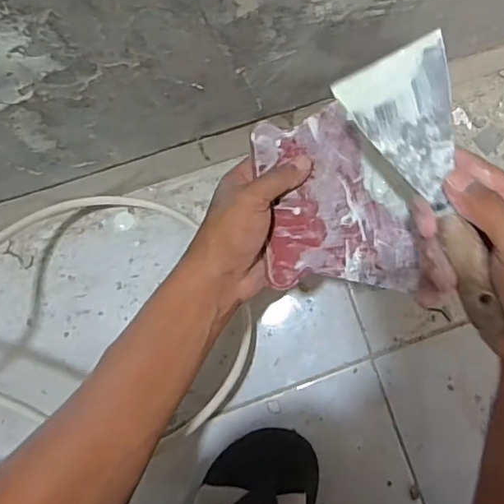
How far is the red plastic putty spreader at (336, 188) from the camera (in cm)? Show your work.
Opposite edges: (335, 102), (335, 278)
Actual size ≈ 13.8 cm
Size in pixels = 278 - 102 = 176 px
Focal length ≈ 520 px
Depth = focal length * actual size / size in pixels = 520 * 13.8 / 176 = 40.8 cm
